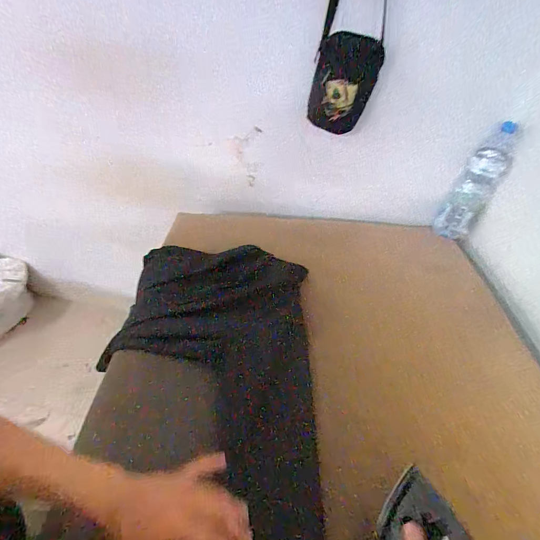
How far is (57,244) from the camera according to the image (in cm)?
160.5

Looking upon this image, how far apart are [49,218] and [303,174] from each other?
139.0 centimetres

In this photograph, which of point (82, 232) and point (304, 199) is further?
point (82, 232)

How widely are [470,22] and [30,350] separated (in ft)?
6.570

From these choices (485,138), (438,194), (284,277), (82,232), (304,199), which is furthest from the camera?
(82,232)

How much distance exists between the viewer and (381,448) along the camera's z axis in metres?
0.775

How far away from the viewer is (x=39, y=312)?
157.4 cm

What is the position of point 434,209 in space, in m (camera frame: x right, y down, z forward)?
(0.496, -0.185, 0.967)

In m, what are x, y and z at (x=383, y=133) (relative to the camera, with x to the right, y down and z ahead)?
(0.316, -0.381, 0.892)

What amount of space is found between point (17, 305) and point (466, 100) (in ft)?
6.433

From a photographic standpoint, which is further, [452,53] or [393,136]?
[393,136]

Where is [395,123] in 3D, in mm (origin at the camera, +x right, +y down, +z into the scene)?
(342, -400, 872)

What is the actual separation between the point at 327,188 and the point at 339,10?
1.484 feet

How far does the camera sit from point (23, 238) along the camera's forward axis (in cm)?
161.7

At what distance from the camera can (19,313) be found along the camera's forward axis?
1.529 meters

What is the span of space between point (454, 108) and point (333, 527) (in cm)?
94.6

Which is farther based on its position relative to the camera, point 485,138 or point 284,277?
point 485,138

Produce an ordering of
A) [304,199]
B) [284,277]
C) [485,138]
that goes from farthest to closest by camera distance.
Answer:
[304,199] → [485,138] → [284,277]

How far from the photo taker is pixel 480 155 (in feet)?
2.721

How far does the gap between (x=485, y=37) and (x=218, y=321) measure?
0.860 meters

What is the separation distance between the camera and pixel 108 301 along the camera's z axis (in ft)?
5.547

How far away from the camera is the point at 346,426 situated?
81.0 centimetres

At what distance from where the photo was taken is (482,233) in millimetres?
918
